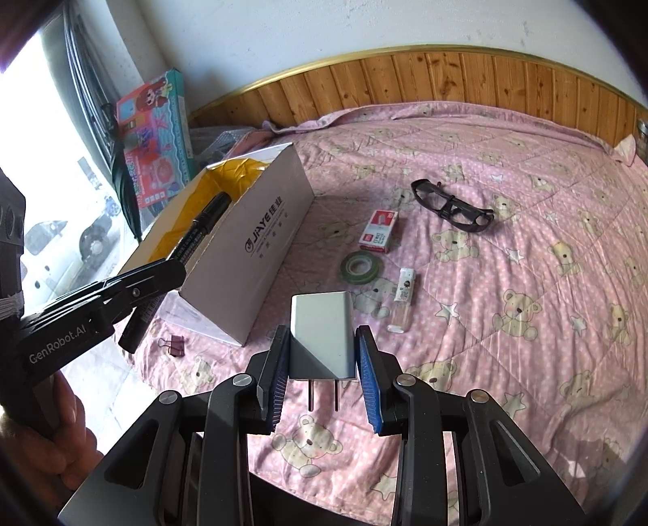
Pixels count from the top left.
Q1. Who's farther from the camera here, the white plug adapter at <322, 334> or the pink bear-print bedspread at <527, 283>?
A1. the pink bear-print bedspread

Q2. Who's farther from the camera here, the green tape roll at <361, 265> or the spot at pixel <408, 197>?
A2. the spot at pixel <408, 197>

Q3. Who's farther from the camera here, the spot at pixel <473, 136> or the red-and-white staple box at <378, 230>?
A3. the spot at pixel <473, 136>

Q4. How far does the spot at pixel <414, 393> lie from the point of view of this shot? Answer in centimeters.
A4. 7.0 cm

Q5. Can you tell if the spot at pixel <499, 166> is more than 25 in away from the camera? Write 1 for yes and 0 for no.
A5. 0

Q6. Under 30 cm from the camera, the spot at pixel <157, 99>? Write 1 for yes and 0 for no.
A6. 0

